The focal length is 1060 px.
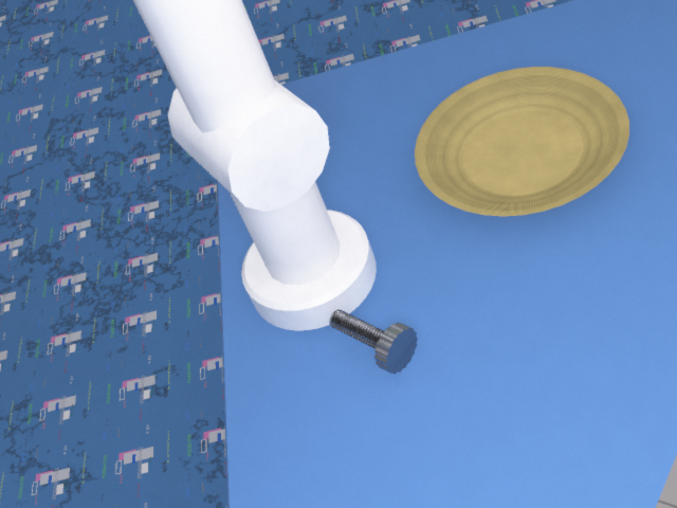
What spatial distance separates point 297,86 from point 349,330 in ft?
1.171

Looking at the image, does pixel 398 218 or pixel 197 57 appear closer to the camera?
pixel 197 57

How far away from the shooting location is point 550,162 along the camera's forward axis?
3.046ft

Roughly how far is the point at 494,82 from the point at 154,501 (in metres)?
1.113

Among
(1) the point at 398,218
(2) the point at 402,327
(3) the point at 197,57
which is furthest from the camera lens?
(1) the point at 398,218

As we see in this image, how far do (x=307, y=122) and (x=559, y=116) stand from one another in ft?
1.000

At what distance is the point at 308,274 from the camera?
86.3 centimetres

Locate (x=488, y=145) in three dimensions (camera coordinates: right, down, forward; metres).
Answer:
(0.136, -0.098, 0.964)

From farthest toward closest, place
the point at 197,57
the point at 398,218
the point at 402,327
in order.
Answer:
1. the point at 398,218
2. the point at 402,327
3. the point at 197,57

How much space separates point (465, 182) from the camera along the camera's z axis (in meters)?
0.937

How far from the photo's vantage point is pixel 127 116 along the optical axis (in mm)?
2582

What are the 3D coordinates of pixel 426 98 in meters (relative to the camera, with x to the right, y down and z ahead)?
(0.086, -0.151, 1.036)

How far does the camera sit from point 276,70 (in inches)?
100.13

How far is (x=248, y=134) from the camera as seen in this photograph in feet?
2.403

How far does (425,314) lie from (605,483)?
20.7 centimetres

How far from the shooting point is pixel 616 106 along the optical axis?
928mm

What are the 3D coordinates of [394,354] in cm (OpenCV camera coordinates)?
(4.2, 7.6, 81.0)

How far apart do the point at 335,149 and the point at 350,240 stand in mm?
162

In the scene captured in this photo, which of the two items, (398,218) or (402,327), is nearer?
(402,327)

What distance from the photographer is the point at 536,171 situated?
925mm

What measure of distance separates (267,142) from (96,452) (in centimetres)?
131.8

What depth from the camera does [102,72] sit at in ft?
8.988
